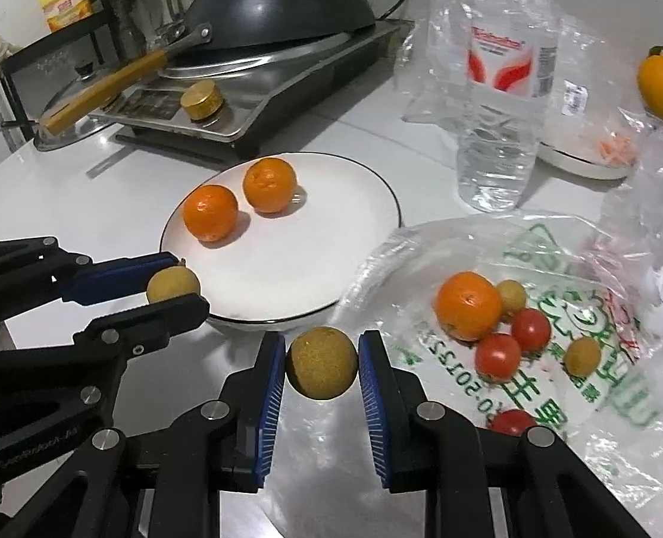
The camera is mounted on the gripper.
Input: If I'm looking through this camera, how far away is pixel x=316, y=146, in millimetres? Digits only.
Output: 380
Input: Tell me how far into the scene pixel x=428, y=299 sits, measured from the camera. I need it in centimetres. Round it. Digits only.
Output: 23
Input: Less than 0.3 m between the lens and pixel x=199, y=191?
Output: yes
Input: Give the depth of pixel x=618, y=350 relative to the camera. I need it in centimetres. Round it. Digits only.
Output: 19
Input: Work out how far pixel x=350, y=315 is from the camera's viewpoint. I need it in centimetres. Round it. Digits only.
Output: 19
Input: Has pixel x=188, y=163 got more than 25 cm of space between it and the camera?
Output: yes
